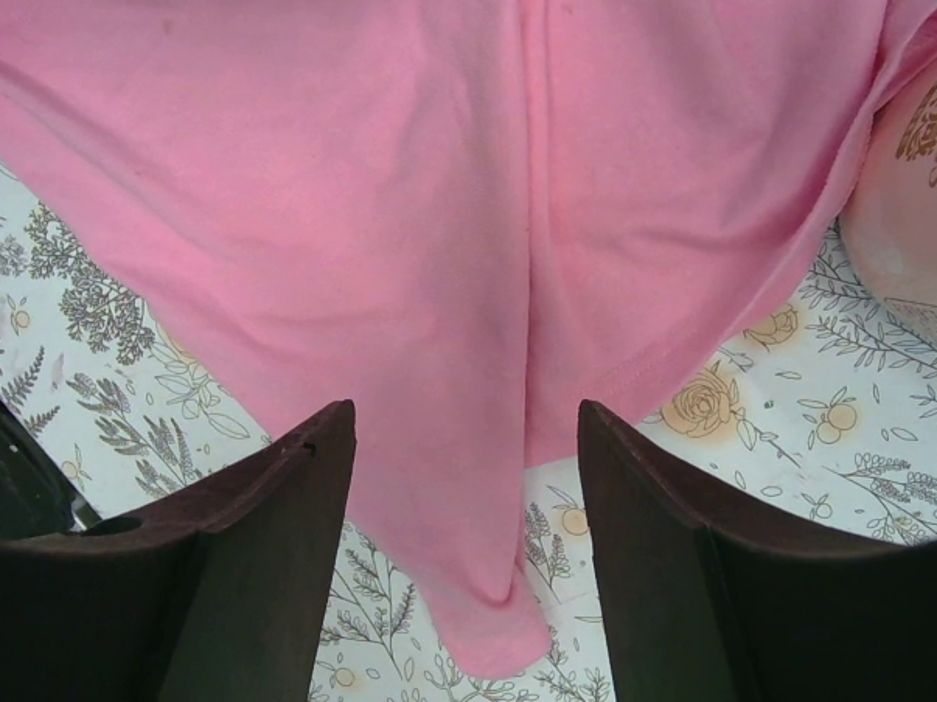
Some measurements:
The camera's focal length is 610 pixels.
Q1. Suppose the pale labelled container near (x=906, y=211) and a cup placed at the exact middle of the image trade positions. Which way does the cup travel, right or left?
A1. Right

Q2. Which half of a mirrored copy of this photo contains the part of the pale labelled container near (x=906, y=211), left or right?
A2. Left

